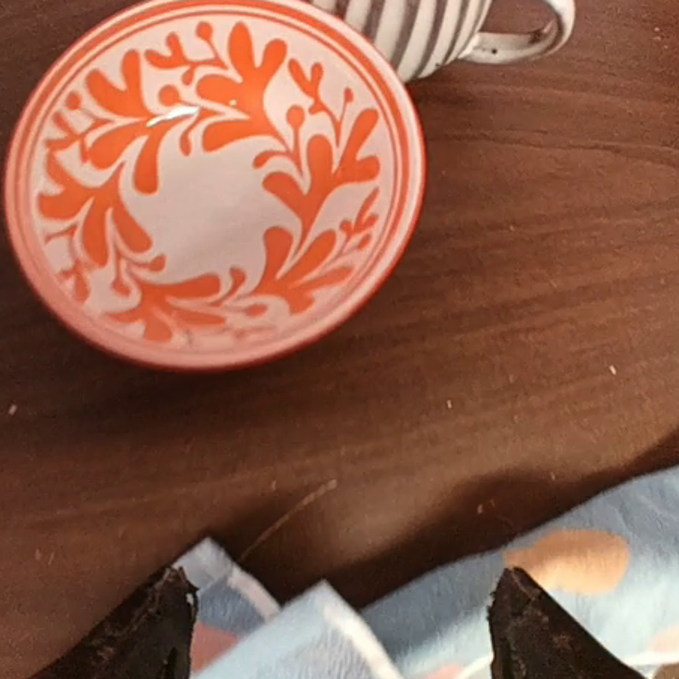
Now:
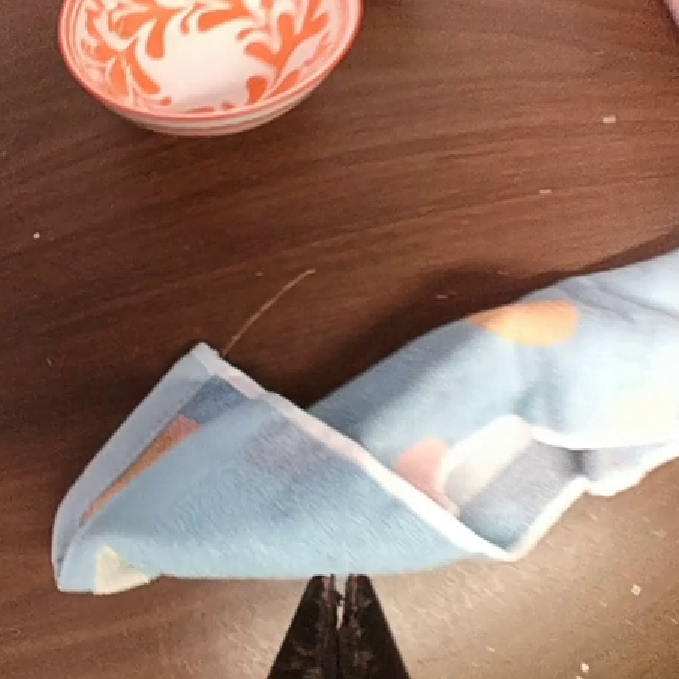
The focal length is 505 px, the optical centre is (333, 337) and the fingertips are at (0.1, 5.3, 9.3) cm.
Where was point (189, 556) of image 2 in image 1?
out of view
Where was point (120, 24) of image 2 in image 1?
[97, 148]
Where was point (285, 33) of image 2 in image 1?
[318, 167]
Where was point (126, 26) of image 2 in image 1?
[106, 149]
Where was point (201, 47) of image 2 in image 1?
[207, 173]
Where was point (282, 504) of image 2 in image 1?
out of view
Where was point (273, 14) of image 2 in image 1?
[303, 134]
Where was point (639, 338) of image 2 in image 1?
out of view
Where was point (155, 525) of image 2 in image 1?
out of view
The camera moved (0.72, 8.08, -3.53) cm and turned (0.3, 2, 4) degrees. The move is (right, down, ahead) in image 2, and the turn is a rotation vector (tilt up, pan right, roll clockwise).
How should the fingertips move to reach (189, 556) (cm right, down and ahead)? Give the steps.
Same point in image 1: out of view, so can't triangulate
Depth ≈ 14.7 cm
Right of the camera ≈ -4.6 cm
Down from the camera ≈ 7.0 cm
From the fingertips = (right, down, depth) - fingertips = (-4.6, 7.0, 14.7) - (0.1, 5.3, 9.3) = (-4.7, 1.7, 5.4) cm
Is that point where the fingertips would close? no
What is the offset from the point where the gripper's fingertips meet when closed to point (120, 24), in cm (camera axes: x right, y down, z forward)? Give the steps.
Same point in image 1: (97, 148)
Lens distortion: too large to triangulate
Depth ≈ 17.6 cm
Right of the camera ≈ -9.2 cm
Down from the camera ≈ -13.5 cm
From the fingertips = (right, down, depth) - fingertips = (-9.2, -13.5, 17.6) - (0.1, 5.3, 9.3) = (-9.3, -18.8, 8.3) cm
Is that point where the fingertips would close? no
